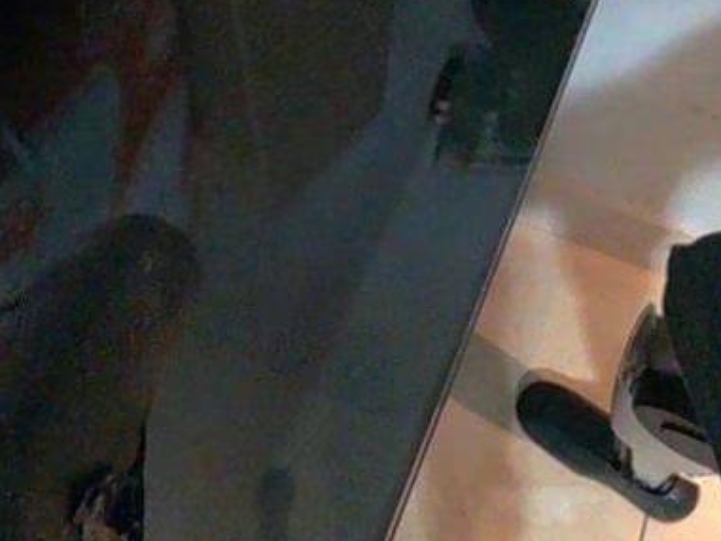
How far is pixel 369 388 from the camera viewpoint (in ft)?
0.771

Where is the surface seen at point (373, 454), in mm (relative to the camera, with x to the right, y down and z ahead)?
(4, 53, 227)

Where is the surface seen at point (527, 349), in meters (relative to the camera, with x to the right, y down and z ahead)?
(0.178, 0.083, 0.838)

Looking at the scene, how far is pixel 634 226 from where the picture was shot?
2.749ft

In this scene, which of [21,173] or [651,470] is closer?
[21,173]

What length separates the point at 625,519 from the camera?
30.45 inches

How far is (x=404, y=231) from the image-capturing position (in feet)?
0.834

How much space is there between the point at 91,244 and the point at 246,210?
0.561 feet

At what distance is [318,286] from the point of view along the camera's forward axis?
0.249 metres

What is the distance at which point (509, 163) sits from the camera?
0.261 m

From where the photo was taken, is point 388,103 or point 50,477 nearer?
point 50,477

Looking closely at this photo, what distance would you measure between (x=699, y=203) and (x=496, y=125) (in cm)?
62.5

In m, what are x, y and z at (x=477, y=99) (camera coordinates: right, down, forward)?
(0.042, -0.062, 0.273)

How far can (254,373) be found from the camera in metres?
0.241

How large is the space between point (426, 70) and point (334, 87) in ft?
0.114

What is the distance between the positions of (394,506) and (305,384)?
0.044 metres

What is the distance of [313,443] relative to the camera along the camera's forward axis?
23.1 cm

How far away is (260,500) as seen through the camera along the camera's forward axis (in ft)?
0.743

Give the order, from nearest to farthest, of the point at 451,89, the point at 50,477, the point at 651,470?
the point at 50,477, the point at 451,89, the point at 651,470

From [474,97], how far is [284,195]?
0.077 m

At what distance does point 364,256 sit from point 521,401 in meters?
0.599

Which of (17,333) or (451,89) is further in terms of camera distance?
(451,89)

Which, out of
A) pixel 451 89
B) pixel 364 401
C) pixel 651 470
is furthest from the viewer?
pixel 651 470
